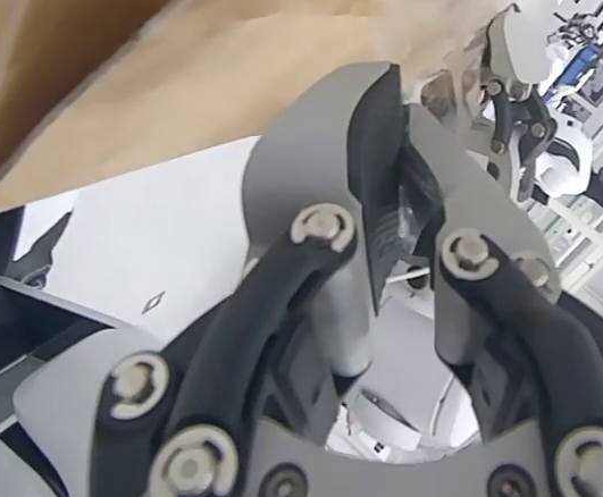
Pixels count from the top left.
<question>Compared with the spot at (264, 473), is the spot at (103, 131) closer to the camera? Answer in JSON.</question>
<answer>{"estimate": false}</answer>
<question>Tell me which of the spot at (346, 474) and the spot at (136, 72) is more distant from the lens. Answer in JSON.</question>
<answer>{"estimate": "spot at (136, 72)"}</answer>
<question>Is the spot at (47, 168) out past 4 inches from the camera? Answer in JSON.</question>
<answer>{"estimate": true}</answer>
